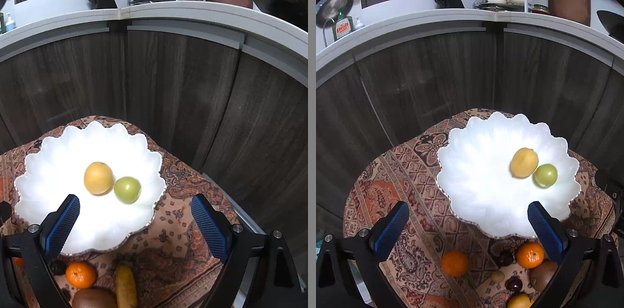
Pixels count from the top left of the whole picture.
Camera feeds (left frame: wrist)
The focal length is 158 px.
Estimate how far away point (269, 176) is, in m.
0.217
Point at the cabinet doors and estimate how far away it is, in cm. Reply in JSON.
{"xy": [158, 78], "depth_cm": 37.5}
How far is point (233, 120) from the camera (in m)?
0.253
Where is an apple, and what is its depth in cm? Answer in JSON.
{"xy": [127, 189], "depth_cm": 25.2}
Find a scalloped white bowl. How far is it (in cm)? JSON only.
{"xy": [36, 170], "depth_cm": 28.8}
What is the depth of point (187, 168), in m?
0.347
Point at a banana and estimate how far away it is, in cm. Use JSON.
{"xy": [125, 285], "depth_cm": 16.5}
